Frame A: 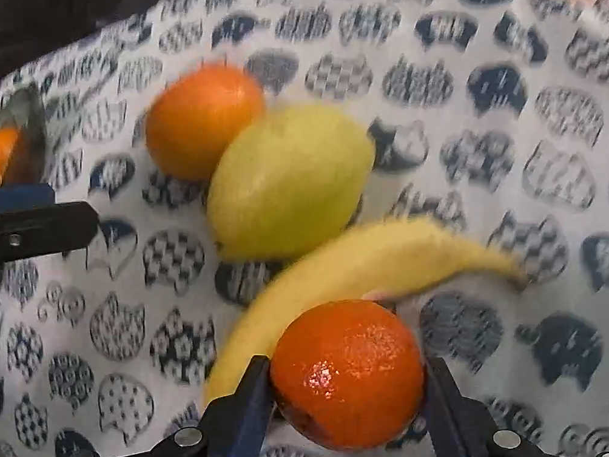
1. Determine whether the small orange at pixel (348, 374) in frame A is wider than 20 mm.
Yes
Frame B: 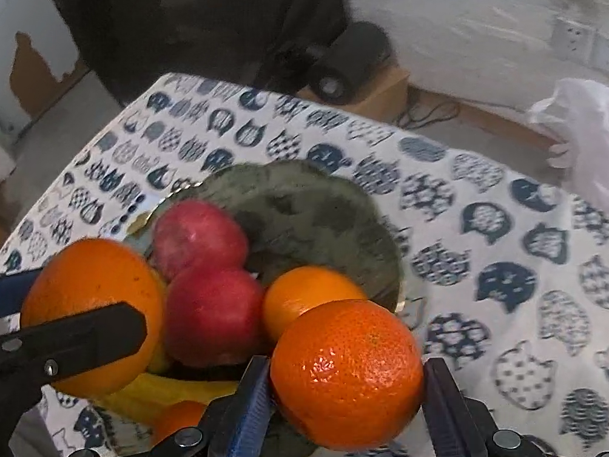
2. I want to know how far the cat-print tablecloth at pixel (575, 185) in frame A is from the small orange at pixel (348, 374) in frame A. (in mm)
157 mm
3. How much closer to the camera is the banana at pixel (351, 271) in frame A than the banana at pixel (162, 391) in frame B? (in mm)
59 mm
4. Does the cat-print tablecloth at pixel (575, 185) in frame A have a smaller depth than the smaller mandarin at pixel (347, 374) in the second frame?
No
